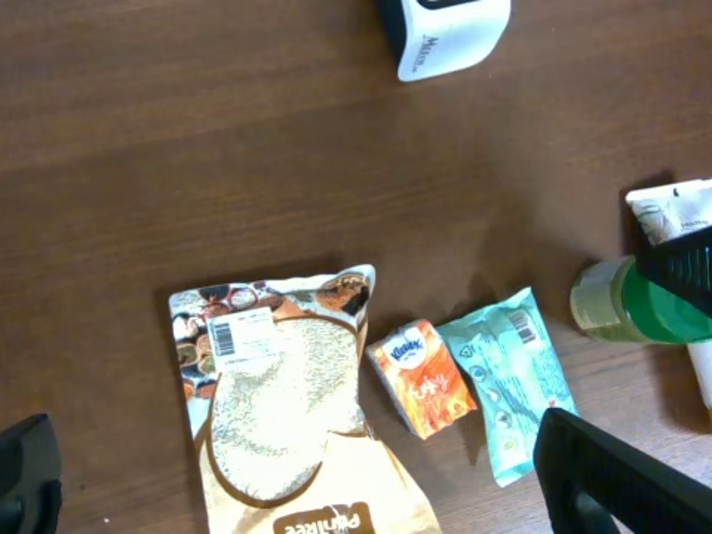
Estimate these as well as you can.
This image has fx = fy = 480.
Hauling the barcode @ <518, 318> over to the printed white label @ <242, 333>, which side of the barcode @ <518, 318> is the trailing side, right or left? right
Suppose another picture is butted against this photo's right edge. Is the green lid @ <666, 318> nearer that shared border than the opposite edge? yes
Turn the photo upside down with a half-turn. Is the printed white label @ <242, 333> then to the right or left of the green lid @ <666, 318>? right
